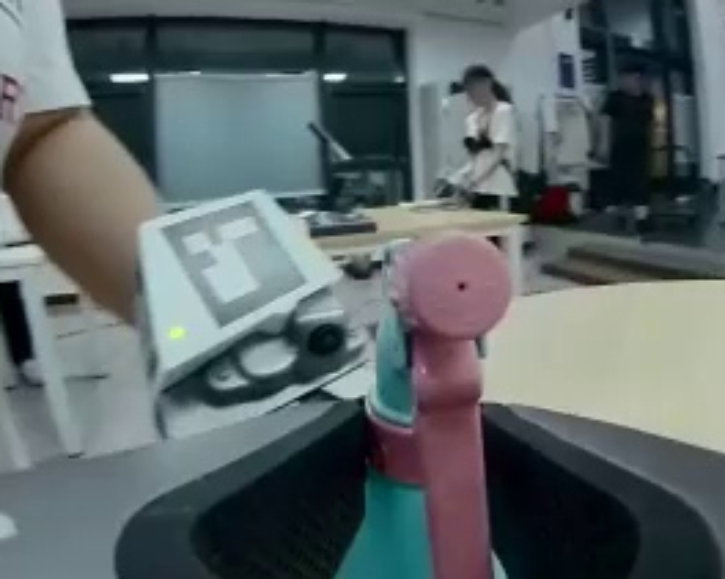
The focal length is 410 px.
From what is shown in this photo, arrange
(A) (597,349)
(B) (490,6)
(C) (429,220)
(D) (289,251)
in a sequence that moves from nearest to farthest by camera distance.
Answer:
1. (D) (289,251)
2. (A) (597,349)
3. (C) (429,220)
4. (B) (490,6)

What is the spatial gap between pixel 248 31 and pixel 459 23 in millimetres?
2222

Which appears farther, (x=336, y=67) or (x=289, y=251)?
(x=336, y=67)

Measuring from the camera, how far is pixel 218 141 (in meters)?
3.708

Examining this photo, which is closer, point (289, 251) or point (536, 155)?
point (289, 251)

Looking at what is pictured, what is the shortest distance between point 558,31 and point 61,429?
18.555ft

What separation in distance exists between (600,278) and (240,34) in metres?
3.944

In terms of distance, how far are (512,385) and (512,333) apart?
0.133 metres

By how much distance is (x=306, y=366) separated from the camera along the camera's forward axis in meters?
0.184

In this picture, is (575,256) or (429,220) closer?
(429,220)

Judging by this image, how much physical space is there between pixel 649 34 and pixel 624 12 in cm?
57.8

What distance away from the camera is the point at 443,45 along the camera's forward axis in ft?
12.282

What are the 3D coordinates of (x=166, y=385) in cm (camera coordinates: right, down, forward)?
(-7.7, 3.9, 16.2)

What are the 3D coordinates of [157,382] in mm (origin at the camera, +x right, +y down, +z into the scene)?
(-80, 38, 160)

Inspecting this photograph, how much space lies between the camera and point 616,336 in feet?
1.550

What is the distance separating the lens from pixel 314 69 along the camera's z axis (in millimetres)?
3788

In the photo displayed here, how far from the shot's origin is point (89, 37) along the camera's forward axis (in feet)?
10.170

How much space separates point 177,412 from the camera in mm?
165

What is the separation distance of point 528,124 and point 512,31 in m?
1.101

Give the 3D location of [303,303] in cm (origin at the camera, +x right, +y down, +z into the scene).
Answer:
(-2.5, 0.6, 18.2)

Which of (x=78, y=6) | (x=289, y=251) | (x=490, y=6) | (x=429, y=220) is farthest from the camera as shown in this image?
(x=490, y=6)

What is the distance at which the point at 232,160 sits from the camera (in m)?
3.785

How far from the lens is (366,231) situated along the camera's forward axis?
1.465 metres
